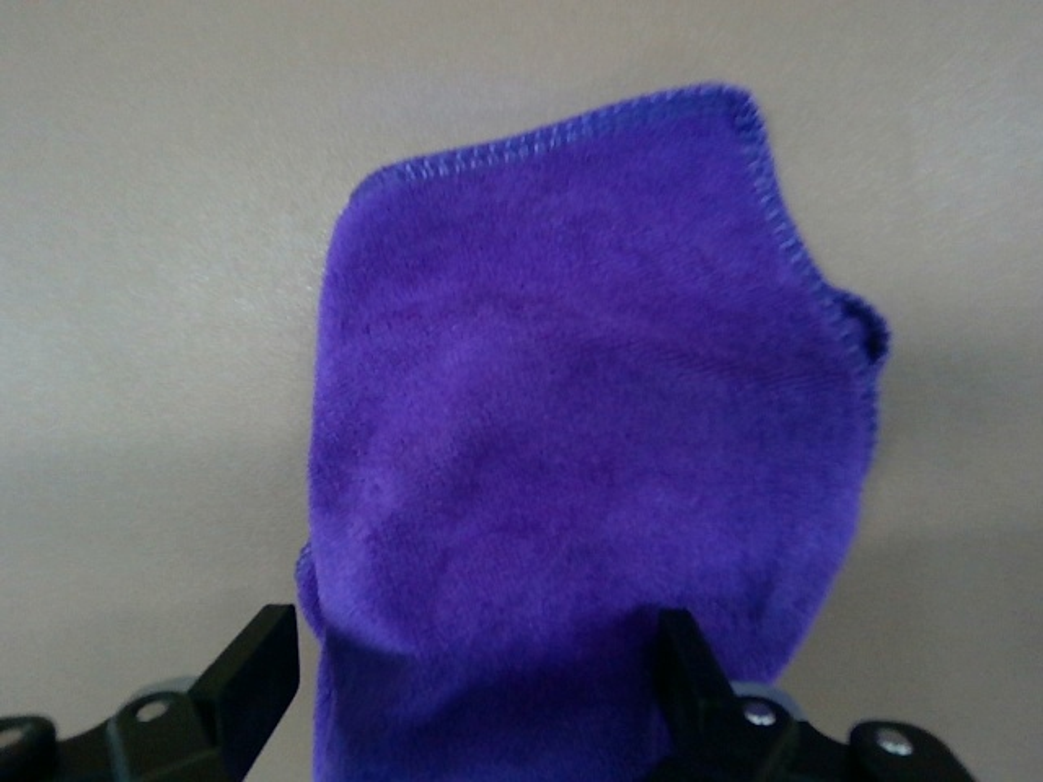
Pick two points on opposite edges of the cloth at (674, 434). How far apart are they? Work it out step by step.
True size ≈ 13.2 cm
Edges: (312, 434), (874, 434)
Apparent size = 874 − 312 = 562 px
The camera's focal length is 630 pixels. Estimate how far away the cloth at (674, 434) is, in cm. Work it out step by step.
Depth = focal length × true size ÷ apparent size = 630 × 13.2 ÷ 562 = 14.8 cm
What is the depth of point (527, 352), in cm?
14.5
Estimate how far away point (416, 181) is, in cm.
14.9
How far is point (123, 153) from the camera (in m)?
0.168
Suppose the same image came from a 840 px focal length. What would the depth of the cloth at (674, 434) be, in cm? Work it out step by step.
Depth = focal length × true size ÷ apparent size = 840 × 13.2 ÷ 562 = 19.7 cm
